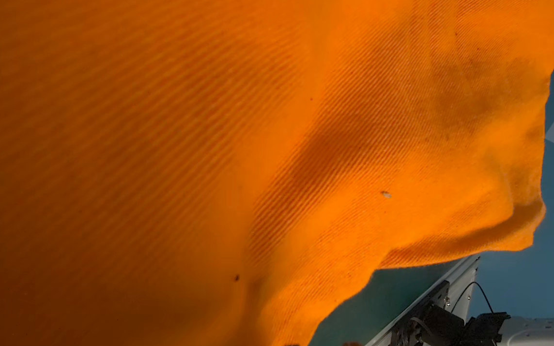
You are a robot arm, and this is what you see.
Q: What's the distance from my viewpoint to pixel (212,4)?
A: ~55 mm.
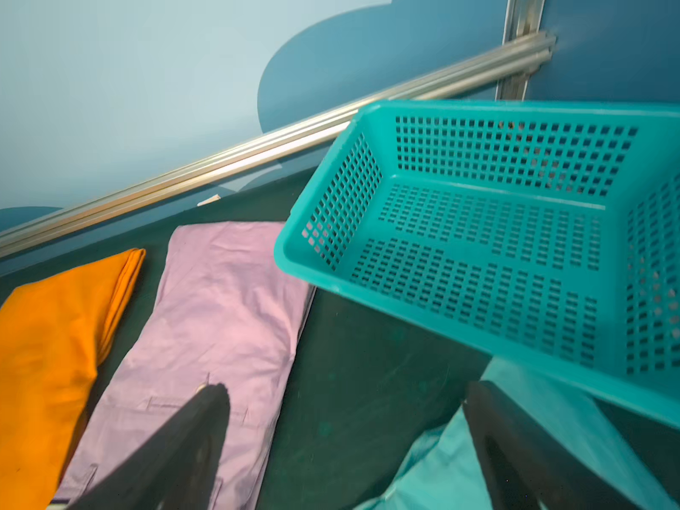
Q: What's the distance from my viewpoint to pixel (266,352)?
A: ~336 mm.
